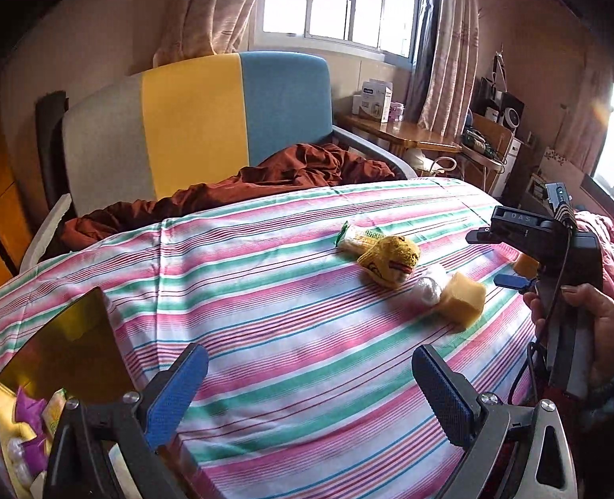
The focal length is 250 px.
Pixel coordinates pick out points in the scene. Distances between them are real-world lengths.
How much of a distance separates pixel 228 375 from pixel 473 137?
6.442 ft

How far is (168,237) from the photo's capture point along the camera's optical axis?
1.180ft

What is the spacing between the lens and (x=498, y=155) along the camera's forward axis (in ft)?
4.611

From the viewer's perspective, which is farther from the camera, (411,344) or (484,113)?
(484,113)

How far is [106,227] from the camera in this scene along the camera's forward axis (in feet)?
1.338

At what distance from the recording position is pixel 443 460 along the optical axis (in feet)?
0.448

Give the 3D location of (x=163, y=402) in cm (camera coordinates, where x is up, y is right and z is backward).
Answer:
(-5.2, -5.2, -6.3)

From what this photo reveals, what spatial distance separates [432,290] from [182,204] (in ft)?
1.424

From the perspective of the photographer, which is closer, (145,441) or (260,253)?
(145,441)

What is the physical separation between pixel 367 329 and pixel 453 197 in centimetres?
50.9

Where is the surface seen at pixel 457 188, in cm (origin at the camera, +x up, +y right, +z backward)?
(19.6, 45.1, -62.4)

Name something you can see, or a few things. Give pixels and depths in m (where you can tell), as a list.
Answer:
- rust-red cloth [247, 181]
- wooden side table [398, 132]: 1.010 m
- gold box [68, 348]

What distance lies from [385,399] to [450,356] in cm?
10.2

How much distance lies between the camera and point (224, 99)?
29.08 inches

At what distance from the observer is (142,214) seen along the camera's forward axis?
0.417 meters

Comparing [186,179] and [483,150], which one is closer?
[186,179]

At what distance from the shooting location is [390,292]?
30.4 cm

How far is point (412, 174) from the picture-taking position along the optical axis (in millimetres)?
712
